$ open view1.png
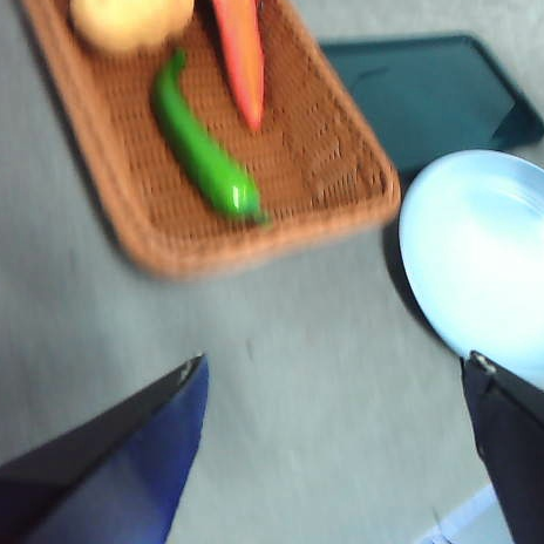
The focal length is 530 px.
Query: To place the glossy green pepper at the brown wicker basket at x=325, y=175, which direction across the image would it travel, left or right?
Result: right
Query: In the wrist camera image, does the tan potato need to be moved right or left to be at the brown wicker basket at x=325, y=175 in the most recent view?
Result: right
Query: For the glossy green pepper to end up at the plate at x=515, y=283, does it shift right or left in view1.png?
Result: right
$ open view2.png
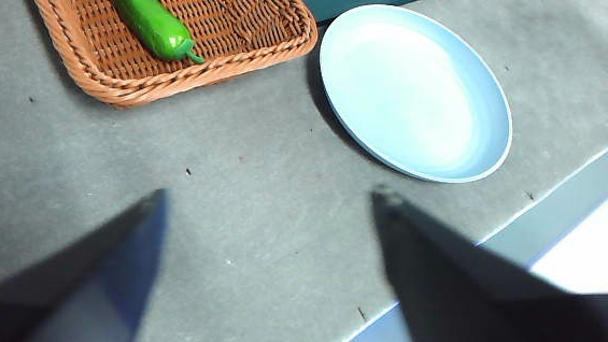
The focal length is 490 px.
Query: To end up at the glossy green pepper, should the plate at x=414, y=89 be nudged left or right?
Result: left
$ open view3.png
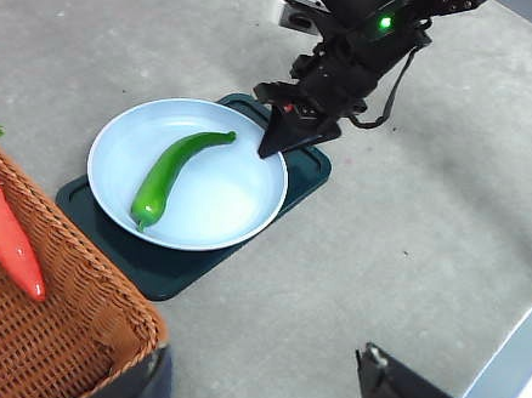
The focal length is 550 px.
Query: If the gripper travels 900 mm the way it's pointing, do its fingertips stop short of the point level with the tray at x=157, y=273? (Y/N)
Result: N
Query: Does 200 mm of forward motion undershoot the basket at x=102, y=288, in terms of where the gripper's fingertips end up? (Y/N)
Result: Y
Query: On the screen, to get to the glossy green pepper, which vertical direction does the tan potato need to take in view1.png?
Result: down
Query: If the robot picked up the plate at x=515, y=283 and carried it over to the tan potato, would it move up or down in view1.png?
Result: up
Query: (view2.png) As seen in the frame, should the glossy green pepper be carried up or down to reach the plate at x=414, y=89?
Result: down
